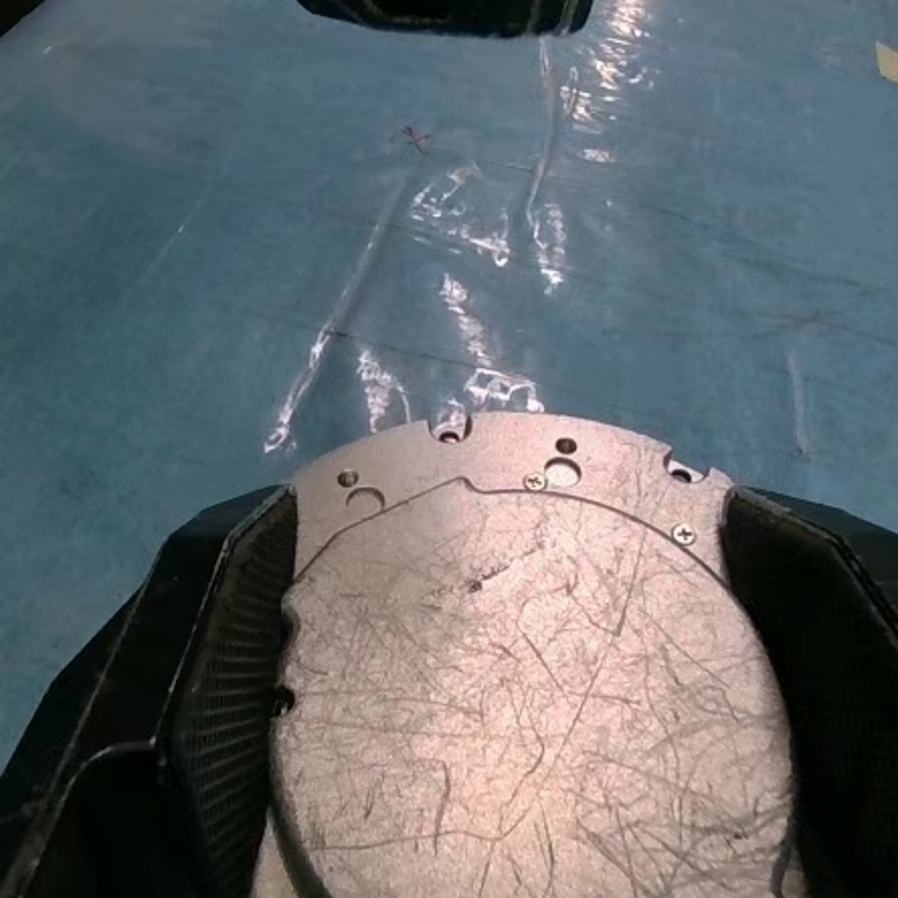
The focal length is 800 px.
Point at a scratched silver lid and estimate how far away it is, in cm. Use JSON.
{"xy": [536, 723], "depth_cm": 8.0}
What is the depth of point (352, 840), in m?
0.073
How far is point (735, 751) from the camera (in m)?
0.077
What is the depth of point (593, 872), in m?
0.071
